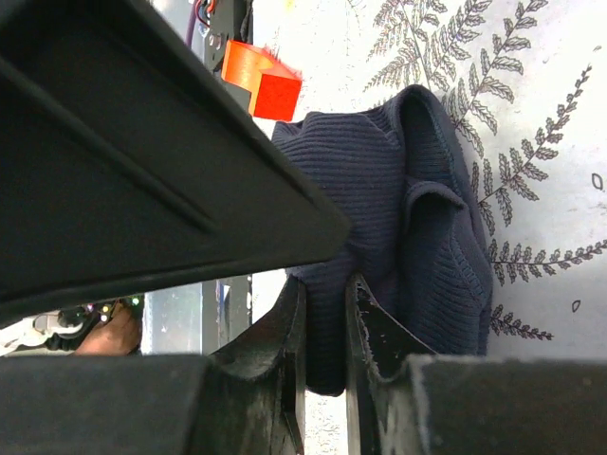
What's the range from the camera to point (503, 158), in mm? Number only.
117

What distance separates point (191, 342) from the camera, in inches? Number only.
17.4

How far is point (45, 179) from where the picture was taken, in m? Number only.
0.077

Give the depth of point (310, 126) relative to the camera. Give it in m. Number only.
0.133

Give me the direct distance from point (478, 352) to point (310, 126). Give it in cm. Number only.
8.8

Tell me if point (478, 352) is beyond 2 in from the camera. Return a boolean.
True

